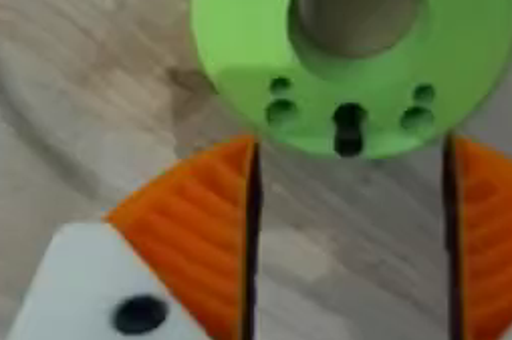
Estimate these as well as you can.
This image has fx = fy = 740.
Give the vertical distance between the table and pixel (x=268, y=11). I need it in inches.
0.8
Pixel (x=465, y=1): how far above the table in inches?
0.8
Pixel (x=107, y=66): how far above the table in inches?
0.0
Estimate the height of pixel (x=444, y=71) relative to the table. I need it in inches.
0.8
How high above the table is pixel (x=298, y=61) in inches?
0.8
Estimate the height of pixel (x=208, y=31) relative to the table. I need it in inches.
0.8
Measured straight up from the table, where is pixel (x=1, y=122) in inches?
0.0
